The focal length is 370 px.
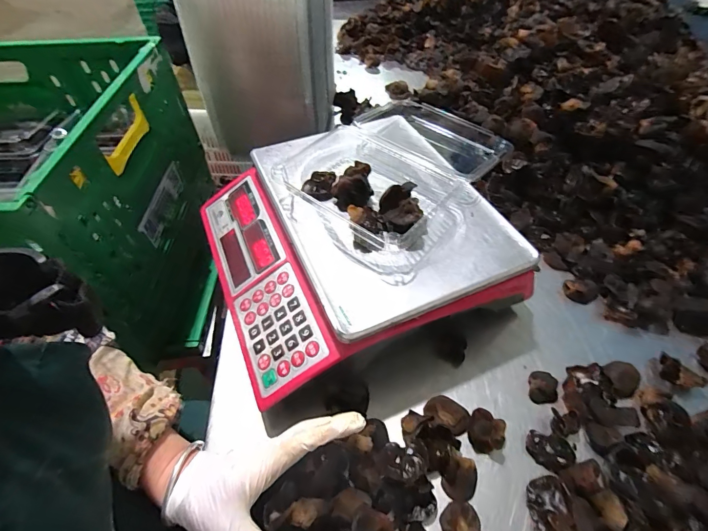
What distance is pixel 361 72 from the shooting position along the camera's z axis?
0.869 metres

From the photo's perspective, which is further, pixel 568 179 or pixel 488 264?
pixel 568 179

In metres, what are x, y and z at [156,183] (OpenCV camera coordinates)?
(-0.300, -0.125, 0.568)

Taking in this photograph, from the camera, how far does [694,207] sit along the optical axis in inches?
18.97

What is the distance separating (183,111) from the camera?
0.654m

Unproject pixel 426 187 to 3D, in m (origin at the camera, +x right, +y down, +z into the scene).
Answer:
(0.084, -0.092, 0.437)

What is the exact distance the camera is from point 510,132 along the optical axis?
54.3 cm

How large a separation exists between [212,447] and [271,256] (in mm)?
197

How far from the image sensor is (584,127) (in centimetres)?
52.1

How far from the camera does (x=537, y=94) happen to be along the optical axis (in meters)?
0.563

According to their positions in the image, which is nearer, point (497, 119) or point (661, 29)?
point (497, 119)

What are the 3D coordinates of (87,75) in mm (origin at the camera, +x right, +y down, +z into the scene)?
(-447, -319, 626)

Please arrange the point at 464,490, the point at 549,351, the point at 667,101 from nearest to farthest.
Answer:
1. the point at 464,490
2. the point at 549,351
3. the point at 667,101

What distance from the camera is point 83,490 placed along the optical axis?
20.5 cm

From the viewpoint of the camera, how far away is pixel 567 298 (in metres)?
0.474

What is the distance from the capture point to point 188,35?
20.00 inches

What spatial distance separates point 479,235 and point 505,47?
15.82 inches

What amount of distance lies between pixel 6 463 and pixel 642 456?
0.467 metres

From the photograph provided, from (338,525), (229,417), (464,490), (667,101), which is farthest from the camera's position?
(667,101)

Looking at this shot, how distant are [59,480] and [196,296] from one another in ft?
1.828

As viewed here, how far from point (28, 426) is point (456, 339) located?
0.365m

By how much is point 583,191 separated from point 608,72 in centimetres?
20.1

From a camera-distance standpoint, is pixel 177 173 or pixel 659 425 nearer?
pixel 659 425
